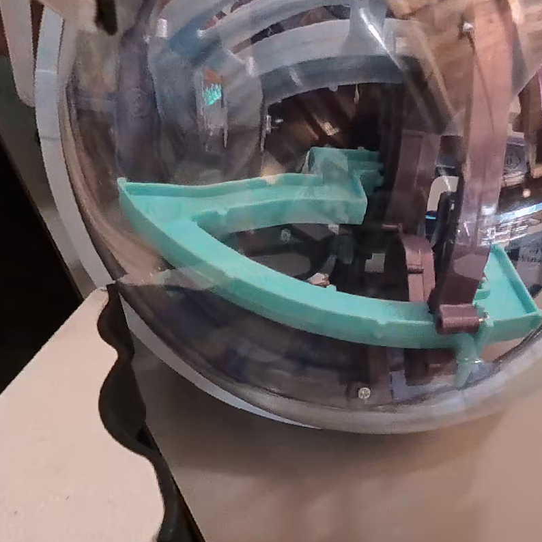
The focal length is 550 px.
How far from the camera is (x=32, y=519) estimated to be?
7.5 centimetres

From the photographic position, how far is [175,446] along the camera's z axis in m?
0.19

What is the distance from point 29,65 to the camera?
13.1 cm

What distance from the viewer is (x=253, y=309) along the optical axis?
106mm

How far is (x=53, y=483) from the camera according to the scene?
0.08 meters

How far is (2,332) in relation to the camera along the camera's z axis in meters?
0.27

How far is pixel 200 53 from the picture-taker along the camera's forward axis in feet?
0.34

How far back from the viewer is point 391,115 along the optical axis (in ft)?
0.30
